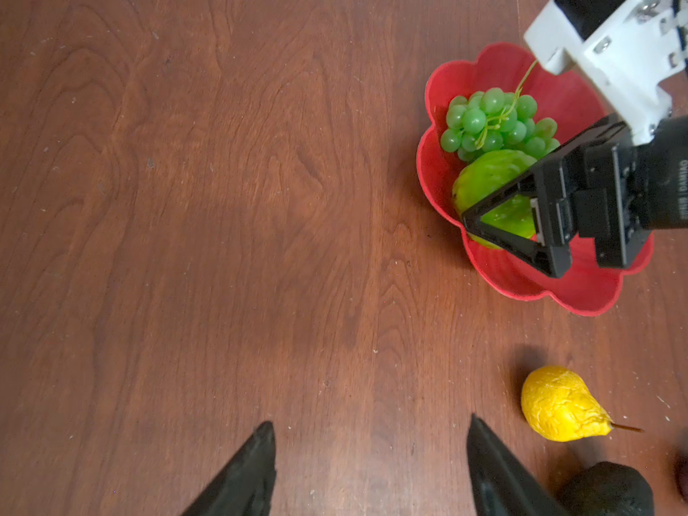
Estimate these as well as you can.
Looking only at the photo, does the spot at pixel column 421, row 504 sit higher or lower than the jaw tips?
Lower
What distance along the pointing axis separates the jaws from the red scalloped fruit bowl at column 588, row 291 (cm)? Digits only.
15.5
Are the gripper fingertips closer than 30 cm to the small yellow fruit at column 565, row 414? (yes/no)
Yes
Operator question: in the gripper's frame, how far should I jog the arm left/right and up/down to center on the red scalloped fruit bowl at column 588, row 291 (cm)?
19.1 right, then 4.6 down
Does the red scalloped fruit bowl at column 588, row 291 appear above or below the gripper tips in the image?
Above
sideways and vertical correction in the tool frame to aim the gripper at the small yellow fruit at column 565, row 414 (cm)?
14.5 right, then 10.3 down
